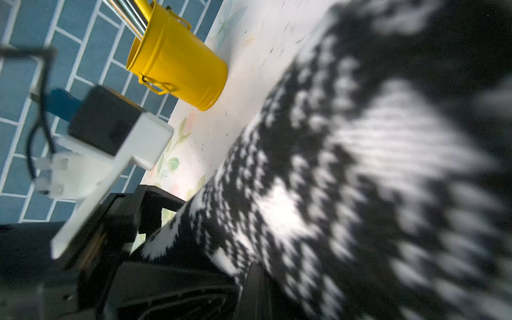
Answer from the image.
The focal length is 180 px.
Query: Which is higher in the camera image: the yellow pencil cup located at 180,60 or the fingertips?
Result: The yellow pencil cup located at 180,60.
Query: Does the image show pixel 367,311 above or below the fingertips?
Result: Below.
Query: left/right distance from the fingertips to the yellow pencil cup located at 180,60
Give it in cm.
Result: 10.8 centimeters to the left.
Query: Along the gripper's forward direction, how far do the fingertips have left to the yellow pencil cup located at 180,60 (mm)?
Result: Roughly 218 millimeters.
